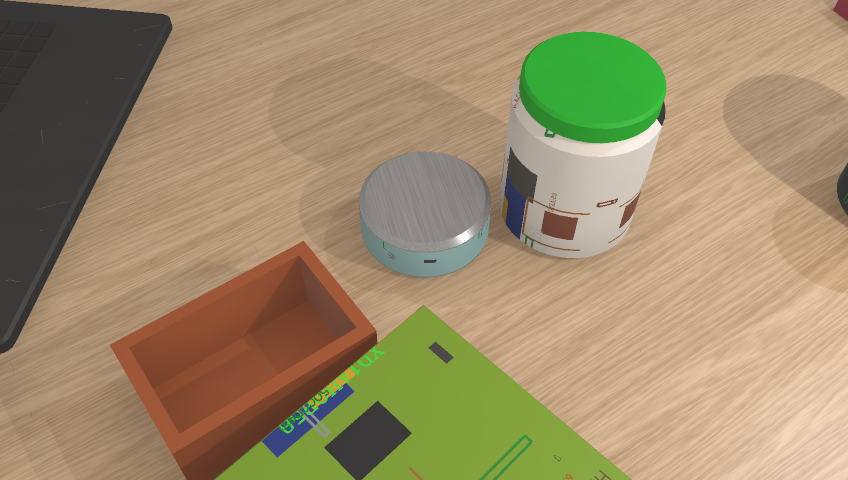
Could you work out the distance between the can at pixel [425, 213] and the jar at pixel [580, 142]? (in inches) 4.4 inches.
I want to know how far the jar at pixel [580, 142] is from the camera. (in inches) 17.9 inches.
What's the range from the camera to the spot at pixel [588, 221]? (in inches) 19.7 inches.
please estimate depth for the can at pixel [425, 213]
(in inches) 20.3 inches.
Depth of the spot at pixel [36, 82] from the viewer? (in inches) 24.5 inches.
Work out how far the spot at pixel [523, 321] is from the camera's viewpoint. (in inches) 20.0 inches.
